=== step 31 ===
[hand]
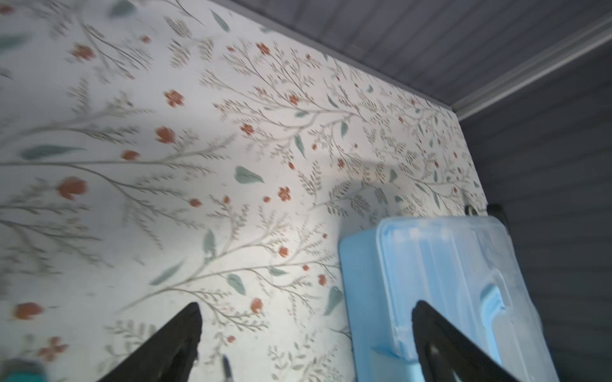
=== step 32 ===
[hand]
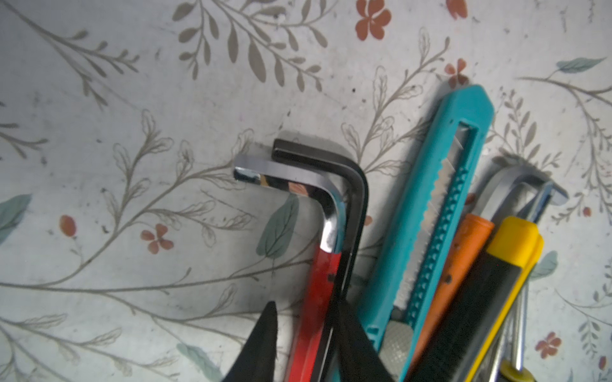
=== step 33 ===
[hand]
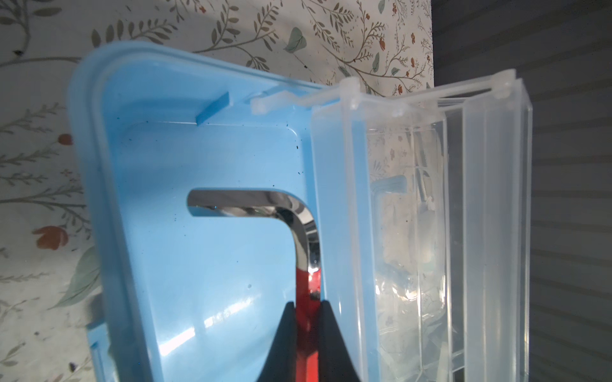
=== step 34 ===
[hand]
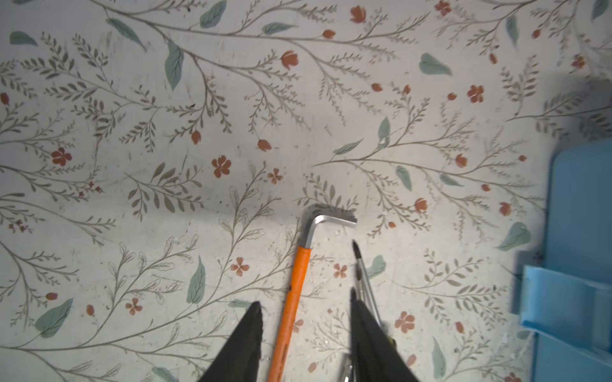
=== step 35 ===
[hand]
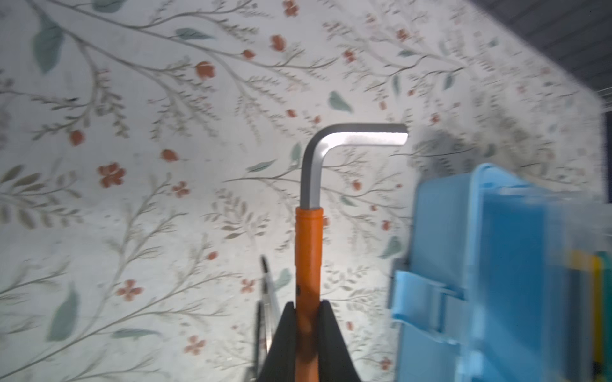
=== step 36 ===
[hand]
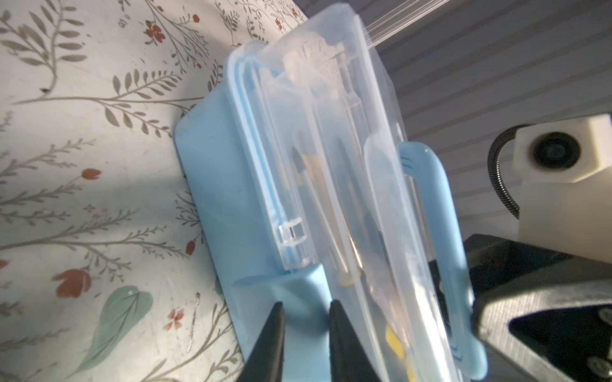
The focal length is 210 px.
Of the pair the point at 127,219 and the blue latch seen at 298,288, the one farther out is the point at 127,219.
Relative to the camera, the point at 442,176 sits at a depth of 93 mm.
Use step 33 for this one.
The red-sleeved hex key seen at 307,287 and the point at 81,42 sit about 164 mm from each other.
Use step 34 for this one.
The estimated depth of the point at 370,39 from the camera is 194 mm.
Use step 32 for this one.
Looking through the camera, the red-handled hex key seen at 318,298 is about 94 mm away.
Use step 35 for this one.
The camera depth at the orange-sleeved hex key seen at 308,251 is 85 mm.
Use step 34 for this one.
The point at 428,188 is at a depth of 189 mm.
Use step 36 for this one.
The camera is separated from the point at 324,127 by 95 mm.
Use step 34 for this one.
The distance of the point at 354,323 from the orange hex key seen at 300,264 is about 84 mm.
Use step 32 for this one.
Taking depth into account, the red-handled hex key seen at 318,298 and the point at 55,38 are 135 mm apart.
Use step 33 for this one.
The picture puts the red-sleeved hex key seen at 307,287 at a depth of 85 mm.
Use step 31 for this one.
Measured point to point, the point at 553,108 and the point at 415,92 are 340 mm apart.
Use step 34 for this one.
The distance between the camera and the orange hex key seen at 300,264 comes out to 169 mm.
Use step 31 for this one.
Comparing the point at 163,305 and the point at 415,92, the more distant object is the point at 415,92.
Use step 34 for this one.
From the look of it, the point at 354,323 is 89 mm from the camera.
